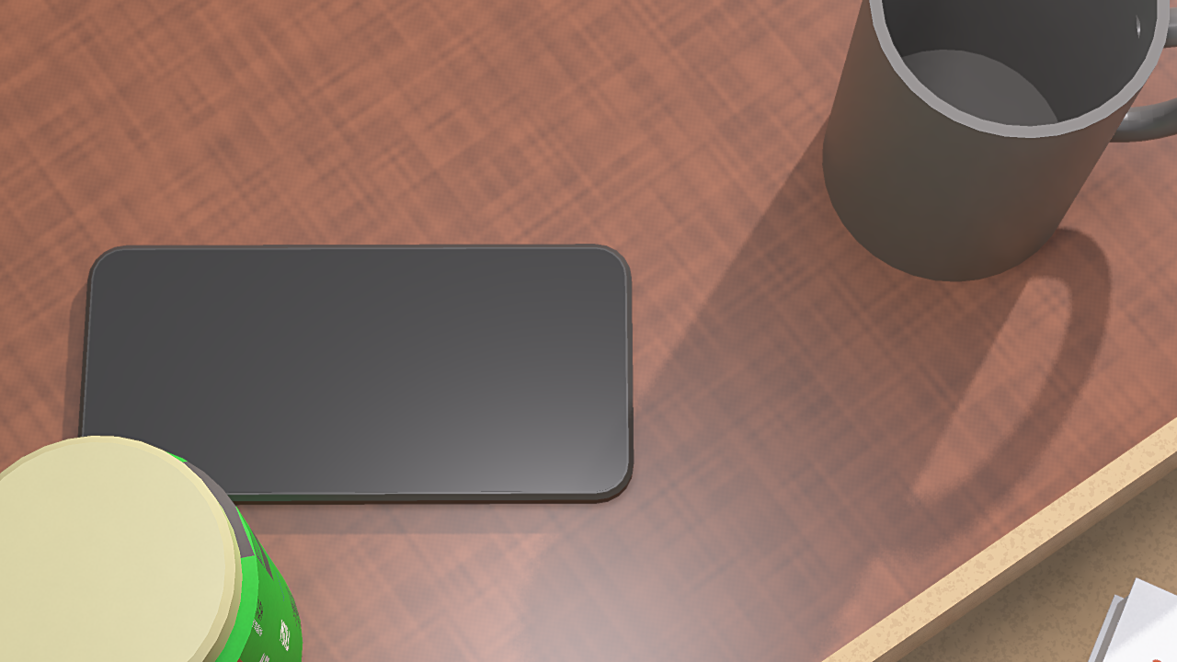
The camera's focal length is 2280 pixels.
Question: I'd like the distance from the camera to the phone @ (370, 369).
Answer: 63.5 centimetres.

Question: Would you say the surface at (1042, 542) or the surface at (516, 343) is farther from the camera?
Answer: The surface at (516, 343).

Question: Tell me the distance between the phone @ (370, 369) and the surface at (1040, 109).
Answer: 20.8 centimetres.

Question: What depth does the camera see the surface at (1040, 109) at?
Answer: 66.3 centimetres.

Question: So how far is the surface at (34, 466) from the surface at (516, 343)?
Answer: 16.2 centimetres.

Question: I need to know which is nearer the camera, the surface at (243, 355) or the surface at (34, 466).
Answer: The surface at (34, 466).

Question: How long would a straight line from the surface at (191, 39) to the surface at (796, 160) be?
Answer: 18.1 centimetres.

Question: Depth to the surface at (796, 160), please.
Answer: 66.2 centimetres.

